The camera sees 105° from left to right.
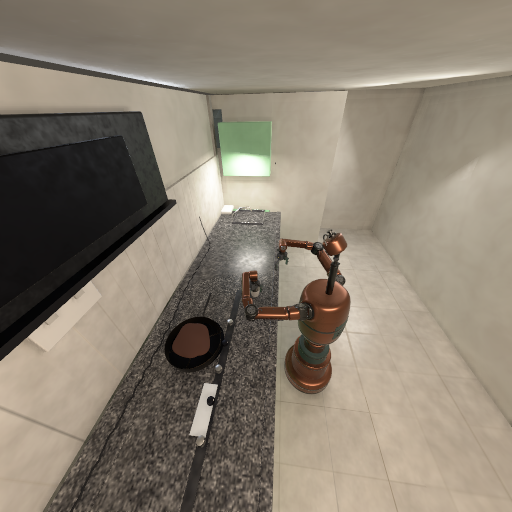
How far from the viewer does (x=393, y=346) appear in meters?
2.507

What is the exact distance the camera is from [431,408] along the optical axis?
1988 millimetres

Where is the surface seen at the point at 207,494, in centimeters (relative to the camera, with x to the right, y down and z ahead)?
(-25.0, 122.8, 100.2)

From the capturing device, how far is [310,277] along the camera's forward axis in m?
3.552

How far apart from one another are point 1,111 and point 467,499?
375.1 cm

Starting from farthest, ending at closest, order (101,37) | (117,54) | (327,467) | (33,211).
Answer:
(327,467) > (117,54) > (33,211) > (101,37)

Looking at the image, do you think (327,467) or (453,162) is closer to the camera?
(327,467)

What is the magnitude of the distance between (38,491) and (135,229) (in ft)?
4.717

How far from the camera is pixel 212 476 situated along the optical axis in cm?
105.1

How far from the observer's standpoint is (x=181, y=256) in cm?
228.5

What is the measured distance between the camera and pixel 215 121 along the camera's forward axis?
311.1cm

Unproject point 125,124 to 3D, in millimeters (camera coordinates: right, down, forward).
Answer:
(-878, -884, 1308)

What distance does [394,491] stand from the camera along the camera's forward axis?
1.566 meters

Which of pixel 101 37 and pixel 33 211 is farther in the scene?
pixel 33 211

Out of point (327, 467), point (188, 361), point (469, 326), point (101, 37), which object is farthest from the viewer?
point (469, 326)

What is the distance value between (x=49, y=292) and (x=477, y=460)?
3407 millimetres

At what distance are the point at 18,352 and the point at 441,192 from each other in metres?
4.416

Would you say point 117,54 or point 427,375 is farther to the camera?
point 427,375

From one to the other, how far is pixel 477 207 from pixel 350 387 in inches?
100.90

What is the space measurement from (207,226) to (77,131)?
2090mm

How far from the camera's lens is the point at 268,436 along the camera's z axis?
1.167 meters

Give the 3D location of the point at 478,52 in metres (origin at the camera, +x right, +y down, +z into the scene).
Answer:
(1.226, -1.121, 1.071)

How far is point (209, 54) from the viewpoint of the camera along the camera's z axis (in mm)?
980
